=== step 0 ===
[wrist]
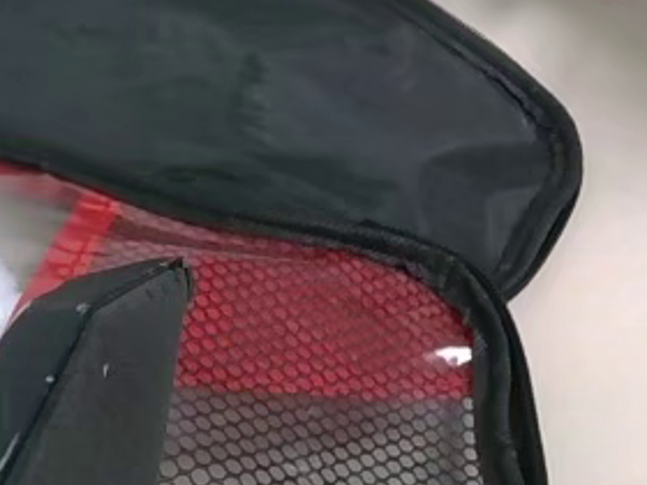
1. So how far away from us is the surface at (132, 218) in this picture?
25.8 cm.
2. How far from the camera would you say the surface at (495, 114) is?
32.0 cm.
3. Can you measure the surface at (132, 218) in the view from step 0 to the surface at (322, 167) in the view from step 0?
6.4 cm.
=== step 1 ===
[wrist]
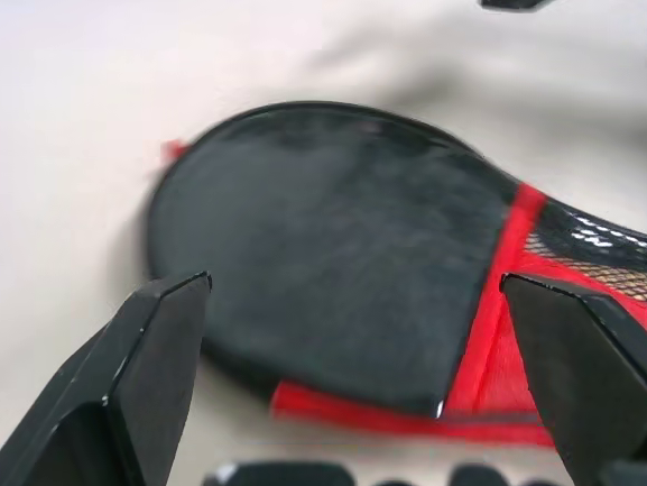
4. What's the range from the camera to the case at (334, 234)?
19.4 cm.
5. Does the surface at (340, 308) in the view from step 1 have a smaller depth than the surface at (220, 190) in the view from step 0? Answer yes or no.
Yes.
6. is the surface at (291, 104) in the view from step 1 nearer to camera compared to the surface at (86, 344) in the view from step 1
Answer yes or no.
No.
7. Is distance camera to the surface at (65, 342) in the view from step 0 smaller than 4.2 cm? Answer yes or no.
No.
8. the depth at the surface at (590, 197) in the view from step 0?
30.7 cm.
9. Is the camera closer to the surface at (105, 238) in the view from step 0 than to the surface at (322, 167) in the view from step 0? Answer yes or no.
Yes.
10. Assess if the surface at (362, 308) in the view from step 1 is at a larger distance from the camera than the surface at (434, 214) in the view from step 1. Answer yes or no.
No.
